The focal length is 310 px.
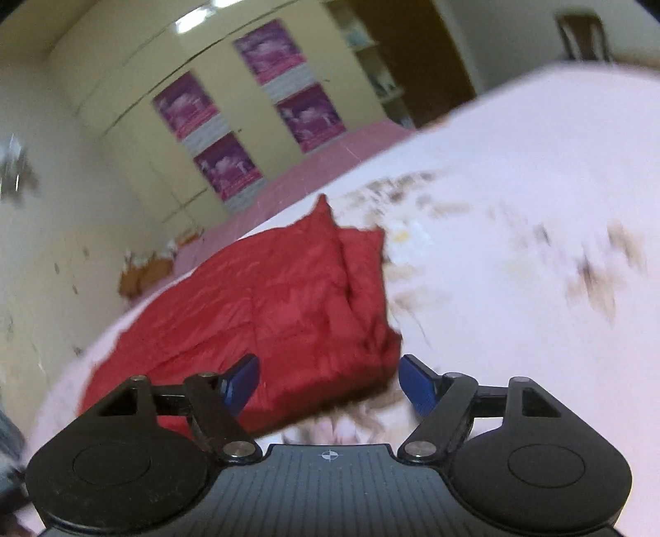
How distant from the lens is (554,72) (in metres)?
0.432

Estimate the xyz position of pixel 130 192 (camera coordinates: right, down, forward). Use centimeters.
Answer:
(-167.3, -78.1, 213.1)

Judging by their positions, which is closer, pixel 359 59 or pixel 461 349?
pixel 461 349

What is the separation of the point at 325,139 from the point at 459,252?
7.725ft

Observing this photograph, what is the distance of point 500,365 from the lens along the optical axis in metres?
0.144

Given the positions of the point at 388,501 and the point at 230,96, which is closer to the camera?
the point at 388,501

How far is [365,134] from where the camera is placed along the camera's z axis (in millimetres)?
1687

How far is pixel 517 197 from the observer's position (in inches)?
9.22

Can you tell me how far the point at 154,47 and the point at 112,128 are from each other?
74.3cm

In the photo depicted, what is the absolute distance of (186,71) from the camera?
175.5cm

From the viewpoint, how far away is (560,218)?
0.619 ft

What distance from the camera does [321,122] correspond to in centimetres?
220.7

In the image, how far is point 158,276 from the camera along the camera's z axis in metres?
1.692

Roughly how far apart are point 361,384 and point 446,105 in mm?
3347

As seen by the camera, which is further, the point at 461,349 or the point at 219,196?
the point at 219,196

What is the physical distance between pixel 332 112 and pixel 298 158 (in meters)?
0.467

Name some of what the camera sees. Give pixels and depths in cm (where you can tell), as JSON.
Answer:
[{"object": "pink sheet", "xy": [515, 206], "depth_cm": 22.8}, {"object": "chair", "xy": [582, 37]}]

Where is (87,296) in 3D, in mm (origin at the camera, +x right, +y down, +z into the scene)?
(-1324, 57, 1309)
